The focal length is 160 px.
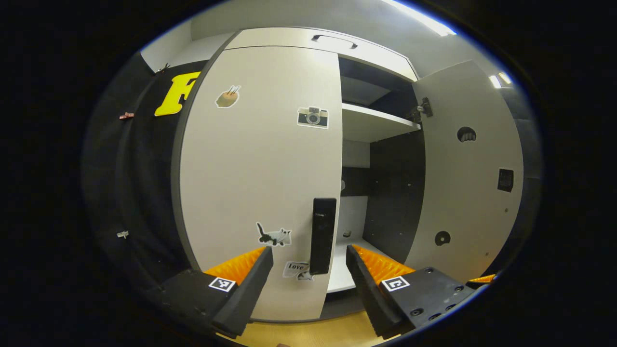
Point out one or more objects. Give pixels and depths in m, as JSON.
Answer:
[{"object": "slim vertical handle", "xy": [322, 236], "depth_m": 0.195}]

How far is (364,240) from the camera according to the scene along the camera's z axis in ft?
1.861

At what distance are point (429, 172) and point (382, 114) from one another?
190 millimetres

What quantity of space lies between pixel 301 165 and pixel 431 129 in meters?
0.323

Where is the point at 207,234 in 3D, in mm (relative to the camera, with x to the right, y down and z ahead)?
(-164, 107, 195)

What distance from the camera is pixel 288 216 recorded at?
0.220 m

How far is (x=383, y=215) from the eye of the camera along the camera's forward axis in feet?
1.534

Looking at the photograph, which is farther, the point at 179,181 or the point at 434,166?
the point at 434,166

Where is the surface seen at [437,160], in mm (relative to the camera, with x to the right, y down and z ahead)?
(293, -40, 255)

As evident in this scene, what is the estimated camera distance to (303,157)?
0.726 feet

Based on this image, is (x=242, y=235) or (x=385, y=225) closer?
(x=242, y=235)

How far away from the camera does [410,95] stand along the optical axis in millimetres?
306

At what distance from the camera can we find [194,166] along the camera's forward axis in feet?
0.617

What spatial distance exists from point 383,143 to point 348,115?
0.233 meters

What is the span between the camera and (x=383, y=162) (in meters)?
0.479

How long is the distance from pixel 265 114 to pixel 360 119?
227 mm

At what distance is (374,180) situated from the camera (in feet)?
1.745

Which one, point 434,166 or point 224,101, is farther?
point 434,166
